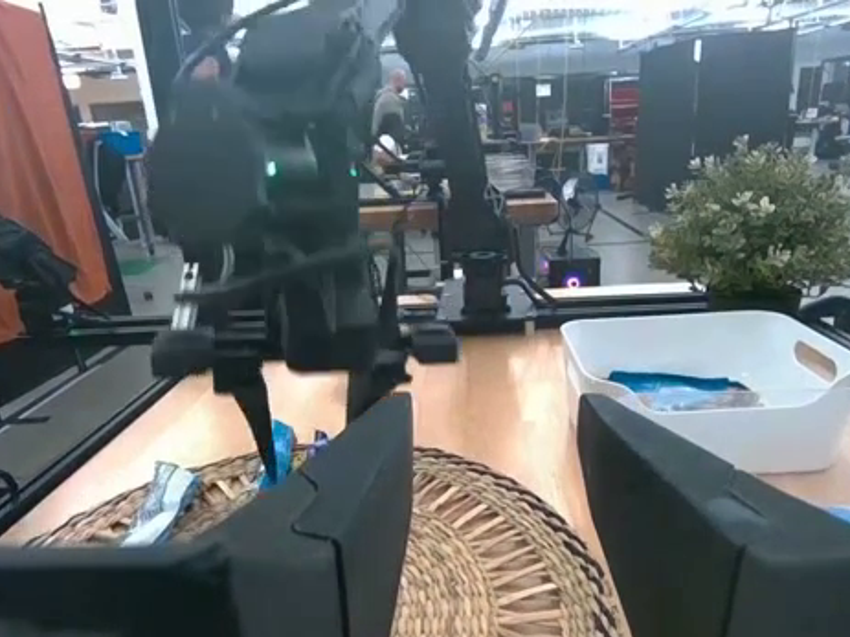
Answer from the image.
[INFO] the round wicker tray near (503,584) distance from fingertips: 0.259 metres
